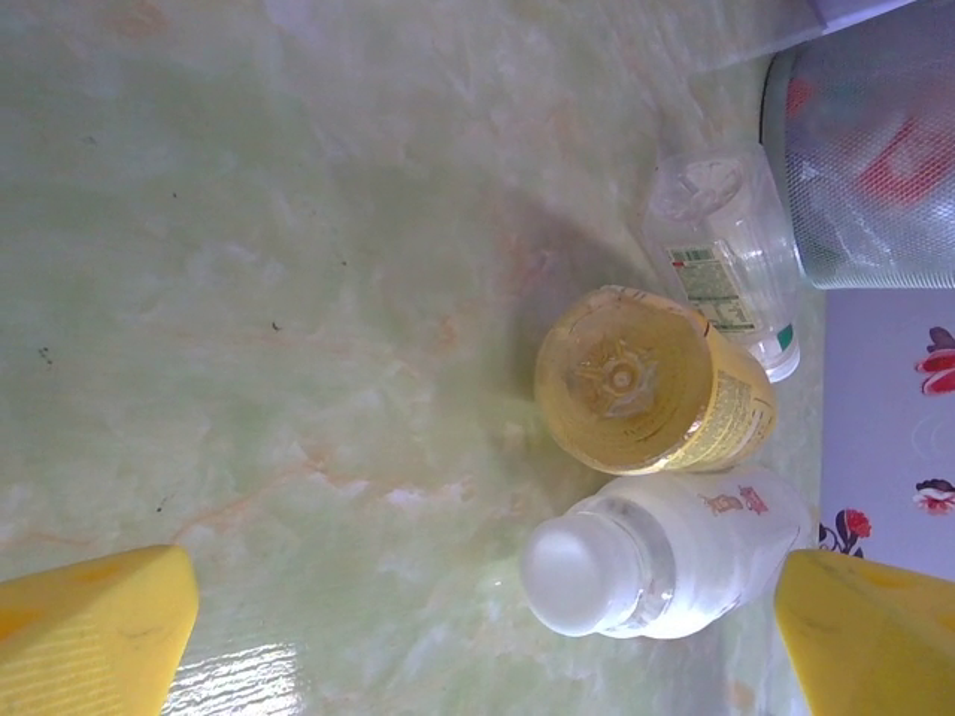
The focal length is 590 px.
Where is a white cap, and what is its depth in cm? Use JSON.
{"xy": [578, 560], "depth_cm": 19.8}
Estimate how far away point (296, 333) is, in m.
0.165
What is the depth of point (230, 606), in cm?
15.1
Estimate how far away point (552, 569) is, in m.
0.204
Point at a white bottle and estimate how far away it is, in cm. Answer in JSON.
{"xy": [651, 558], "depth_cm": 20.7}
